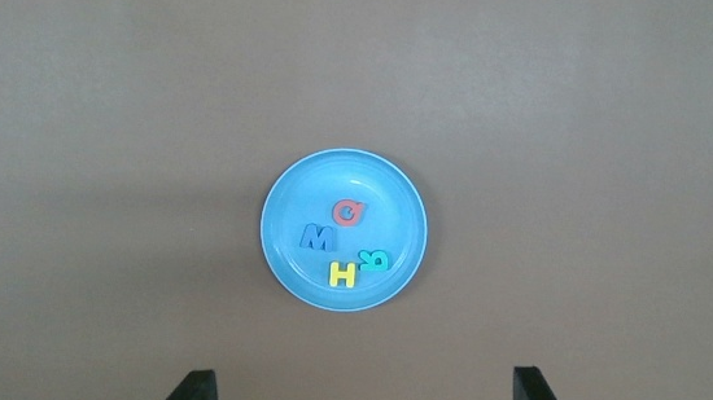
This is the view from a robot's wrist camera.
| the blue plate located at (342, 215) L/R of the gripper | left |
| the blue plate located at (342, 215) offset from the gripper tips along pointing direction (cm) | 44.6 |
